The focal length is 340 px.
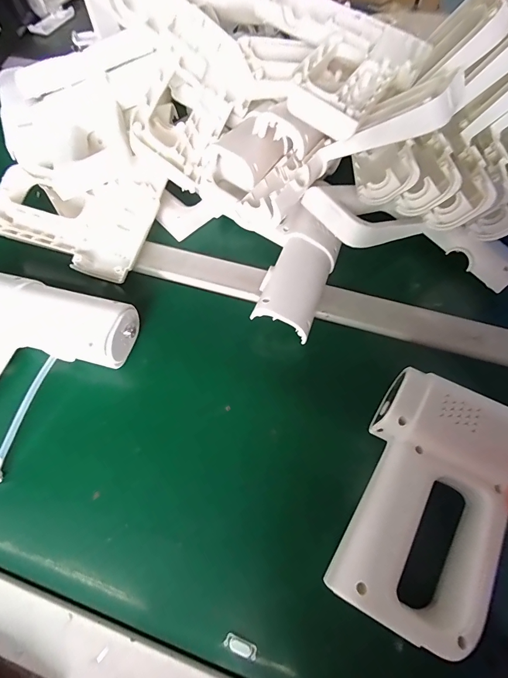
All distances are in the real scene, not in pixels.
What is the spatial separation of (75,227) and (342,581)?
42.8cm

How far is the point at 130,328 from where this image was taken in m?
0.340

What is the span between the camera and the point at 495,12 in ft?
1.091

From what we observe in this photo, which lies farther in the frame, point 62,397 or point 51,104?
point 51,104

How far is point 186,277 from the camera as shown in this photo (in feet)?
1.316

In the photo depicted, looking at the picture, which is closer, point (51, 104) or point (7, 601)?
point (7, 601)

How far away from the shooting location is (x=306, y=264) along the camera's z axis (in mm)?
369

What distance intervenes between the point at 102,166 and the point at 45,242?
0.108m

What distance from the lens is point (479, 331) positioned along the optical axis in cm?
35.5

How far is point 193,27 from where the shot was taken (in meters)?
0.391

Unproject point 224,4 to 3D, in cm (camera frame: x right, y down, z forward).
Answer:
(-3.6, -40.9, 41.7)

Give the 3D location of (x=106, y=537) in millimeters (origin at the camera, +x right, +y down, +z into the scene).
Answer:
(-133, 179, 308)

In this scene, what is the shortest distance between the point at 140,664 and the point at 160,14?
608mm

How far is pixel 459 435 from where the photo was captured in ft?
0.836

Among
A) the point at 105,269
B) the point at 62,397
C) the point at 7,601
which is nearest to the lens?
the point at 7,601

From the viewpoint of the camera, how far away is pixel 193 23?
39.0cm

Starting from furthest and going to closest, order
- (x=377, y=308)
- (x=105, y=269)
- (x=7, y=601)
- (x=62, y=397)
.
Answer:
(x=105, y=269) → (x=377, y=308) → (x=62, y=397) → (x=7, y=601)

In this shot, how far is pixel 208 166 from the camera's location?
37.7 cm

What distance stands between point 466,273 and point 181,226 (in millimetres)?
339

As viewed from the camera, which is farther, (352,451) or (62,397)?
(352,451)

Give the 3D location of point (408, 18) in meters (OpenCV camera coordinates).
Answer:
(0.311, -0.644, 0.683)

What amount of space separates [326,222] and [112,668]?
1.370ft

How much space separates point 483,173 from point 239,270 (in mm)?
260
